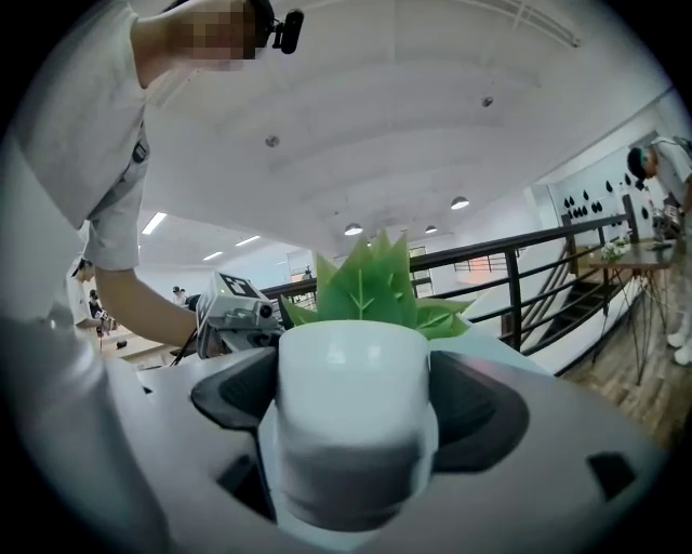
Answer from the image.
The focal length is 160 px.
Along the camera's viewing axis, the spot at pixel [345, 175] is 3745 mm out.
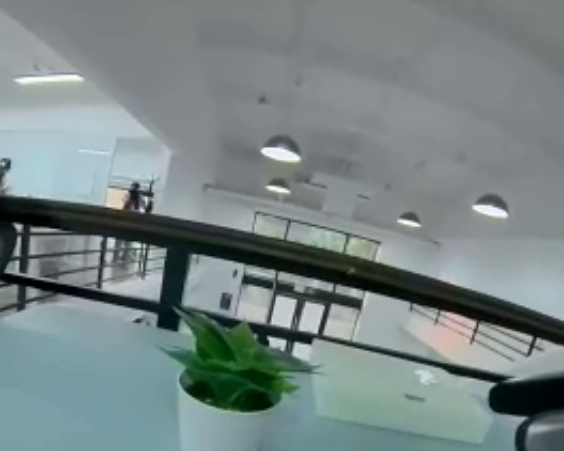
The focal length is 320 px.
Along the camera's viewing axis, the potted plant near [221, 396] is 276 mm out.
